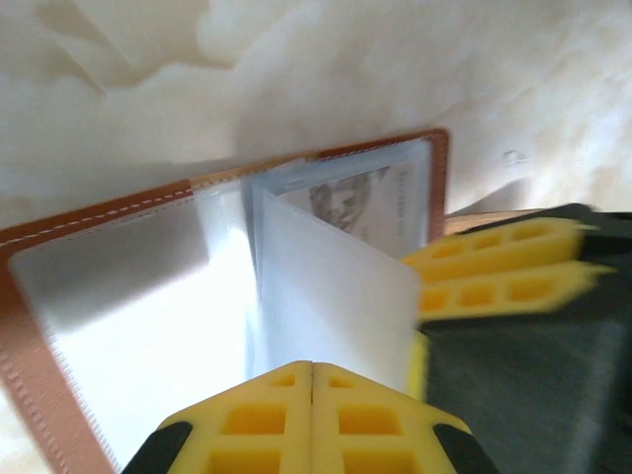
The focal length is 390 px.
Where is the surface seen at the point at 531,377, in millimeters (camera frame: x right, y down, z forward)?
(42, 26, 73)

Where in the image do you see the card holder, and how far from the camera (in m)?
[118,212], 0.110 m

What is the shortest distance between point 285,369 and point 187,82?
0.080 metres

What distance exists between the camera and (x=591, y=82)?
0.606 ft

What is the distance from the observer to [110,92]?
0.323 feet

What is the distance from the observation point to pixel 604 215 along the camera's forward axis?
10.5 centimetres

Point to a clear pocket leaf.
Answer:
(336, 296)

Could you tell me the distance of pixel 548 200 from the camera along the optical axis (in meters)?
0.205

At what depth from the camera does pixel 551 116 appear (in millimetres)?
181

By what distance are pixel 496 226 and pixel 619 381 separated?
62mm

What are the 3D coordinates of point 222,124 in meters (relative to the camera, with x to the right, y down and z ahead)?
(-0.026, -0.034, 0.114)

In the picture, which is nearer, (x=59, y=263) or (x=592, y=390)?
(x=592, y=390)

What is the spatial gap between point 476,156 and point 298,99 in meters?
0.089

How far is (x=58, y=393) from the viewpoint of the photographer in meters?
0.120

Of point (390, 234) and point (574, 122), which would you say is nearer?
point (390, 234)

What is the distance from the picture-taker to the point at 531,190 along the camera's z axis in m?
0.195

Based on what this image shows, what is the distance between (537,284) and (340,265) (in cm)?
4.4

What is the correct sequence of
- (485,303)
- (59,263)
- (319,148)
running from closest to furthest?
(485,303)
(59,263)
(319,148)

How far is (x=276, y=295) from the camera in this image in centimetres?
12.6
